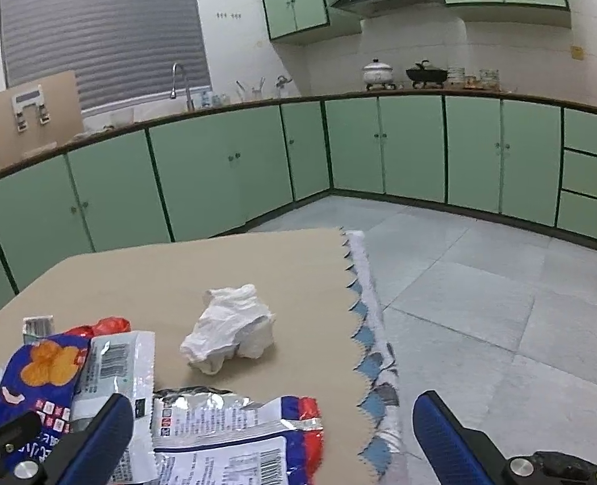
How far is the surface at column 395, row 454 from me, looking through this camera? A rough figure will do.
I'd estimate 0.16 meters.
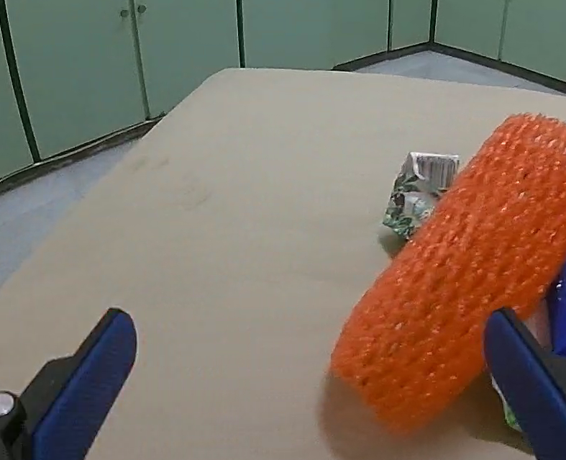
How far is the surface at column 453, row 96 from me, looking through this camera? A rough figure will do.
I'd estimate 0.45 meters.
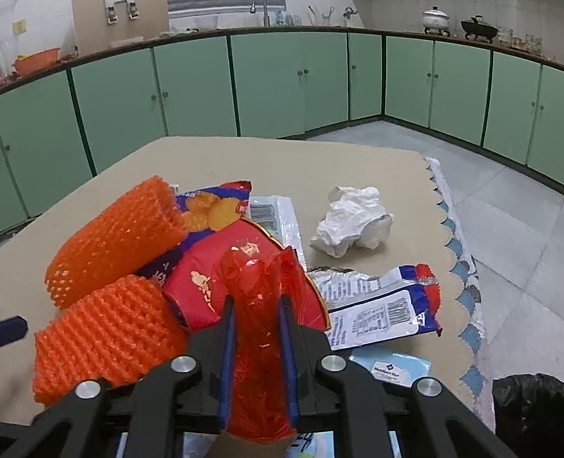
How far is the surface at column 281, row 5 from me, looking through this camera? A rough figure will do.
I'd estimate 2.06 meters.
